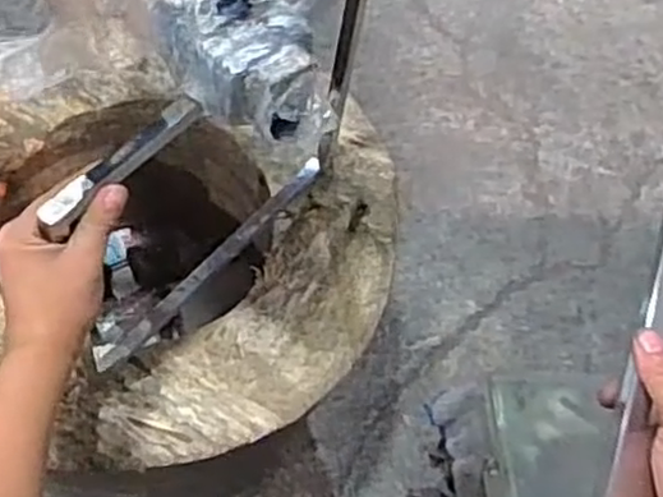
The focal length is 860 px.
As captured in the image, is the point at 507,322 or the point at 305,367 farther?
the point at 507,322

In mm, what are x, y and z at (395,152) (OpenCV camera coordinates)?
(103, -158, 1451)

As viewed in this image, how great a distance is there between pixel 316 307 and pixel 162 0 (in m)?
0.36

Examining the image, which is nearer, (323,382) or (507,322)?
(323,382)

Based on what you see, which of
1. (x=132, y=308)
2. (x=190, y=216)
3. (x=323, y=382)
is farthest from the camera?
(x=190, y=216)

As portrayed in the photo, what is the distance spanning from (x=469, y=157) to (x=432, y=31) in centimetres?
32.0

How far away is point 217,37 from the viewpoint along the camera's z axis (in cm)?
55.2

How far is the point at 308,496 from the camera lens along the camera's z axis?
1.09m

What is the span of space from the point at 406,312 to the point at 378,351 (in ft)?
0.27

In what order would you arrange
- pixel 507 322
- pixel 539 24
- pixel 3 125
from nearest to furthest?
pixel 3 125 → pixel 507 322 → pixel 539 24

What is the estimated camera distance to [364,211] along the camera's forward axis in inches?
35.59

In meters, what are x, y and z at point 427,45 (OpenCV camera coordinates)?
(0.172, -0.373, 1.623)

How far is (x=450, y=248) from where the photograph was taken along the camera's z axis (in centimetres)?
134.7

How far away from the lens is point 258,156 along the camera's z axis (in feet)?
2.96

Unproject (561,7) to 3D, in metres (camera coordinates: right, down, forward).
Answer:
(0.428, -0.455, 1.700)

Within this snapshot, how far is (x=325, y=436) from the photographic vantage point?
114.7 cm

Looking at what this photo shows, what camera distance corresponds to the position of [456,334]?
1.25 metres

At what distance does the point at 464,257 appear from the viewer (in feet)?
4.39

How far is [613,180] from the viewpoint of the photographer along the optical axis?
1441 mm

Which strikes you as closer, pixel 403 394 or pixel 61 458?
pixel 61 458

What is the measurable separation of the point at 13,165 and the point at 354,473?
580mm

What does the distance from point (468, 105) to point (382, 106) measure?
0.15 meters

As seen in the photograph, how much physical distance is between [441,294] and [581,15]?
2.327ft
